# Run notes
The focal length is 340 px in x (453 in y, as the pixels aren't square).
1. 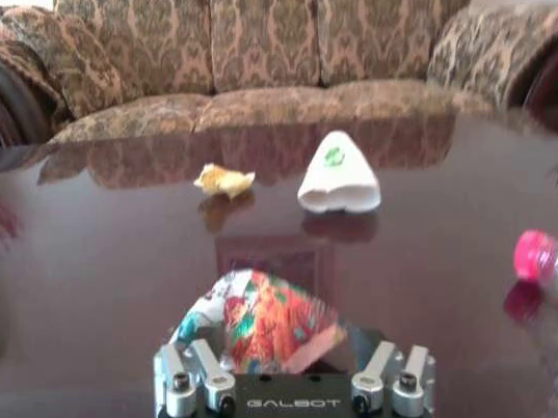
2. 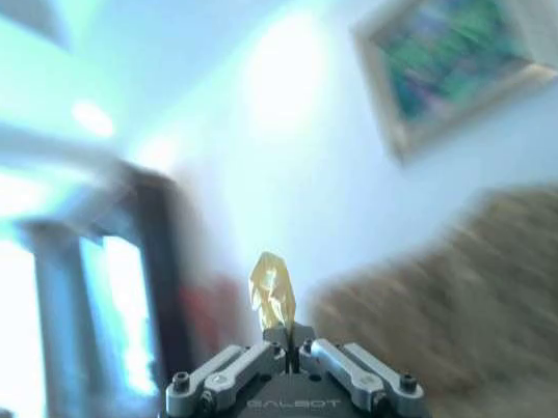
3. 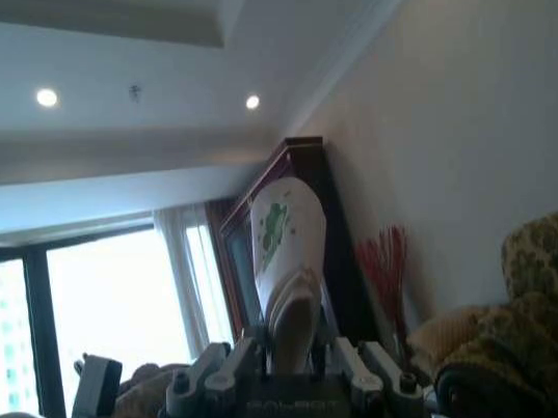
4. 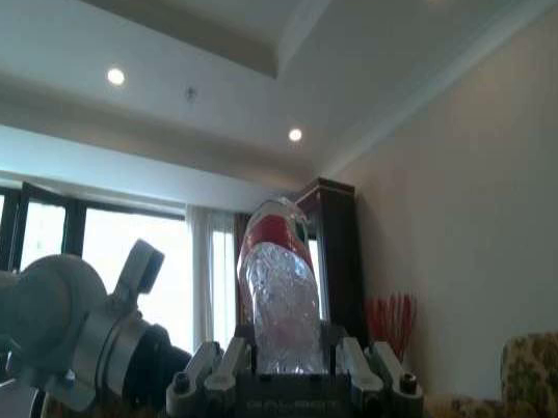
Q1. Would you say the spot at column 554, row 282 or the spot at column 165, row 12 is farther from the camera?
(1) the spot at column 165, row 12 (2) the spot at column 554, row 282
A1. 1

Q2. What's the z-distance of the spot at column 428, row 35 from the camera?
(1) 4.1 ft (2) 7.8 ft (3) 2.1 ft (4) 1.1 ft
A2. 2

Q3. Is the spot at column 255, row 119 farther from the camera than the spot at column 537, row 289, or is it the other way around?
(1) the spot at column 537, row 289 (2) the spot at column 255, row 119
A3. 2

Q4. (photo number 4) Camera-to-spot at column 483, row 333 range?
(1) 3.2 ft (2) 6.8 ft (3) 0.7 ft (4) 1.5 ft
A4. 2

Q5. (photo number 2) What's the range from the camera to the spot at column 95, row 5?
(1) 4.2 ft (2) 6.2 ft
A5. 2

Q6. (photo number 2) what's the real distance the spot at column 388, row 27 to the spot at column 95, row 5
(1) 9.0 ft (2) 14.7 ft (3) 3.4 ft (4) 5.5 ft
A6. 4

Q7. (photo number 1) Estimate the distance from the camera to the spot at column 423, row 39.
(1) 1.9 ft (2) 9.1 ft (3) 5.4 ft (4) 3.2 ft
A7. 3

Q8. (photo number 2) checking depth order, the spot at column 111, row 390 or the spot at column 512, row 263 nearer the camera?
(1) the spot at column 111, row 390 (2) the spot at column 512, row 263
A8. 2

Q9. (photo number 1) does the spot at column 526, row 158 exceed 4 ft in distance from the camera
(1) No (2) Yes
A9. 1

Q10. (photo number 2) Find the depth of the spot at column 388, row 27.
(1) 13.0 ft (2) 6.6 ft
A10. 2

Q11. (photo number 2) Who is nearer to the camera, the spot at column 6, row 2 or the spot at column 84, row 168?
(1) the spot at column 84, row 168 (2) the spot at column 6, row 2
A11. 2

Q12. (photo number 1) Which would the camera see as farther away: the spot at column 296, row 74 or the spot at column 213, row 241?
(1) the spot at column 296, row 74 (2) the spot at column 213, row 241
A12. 1

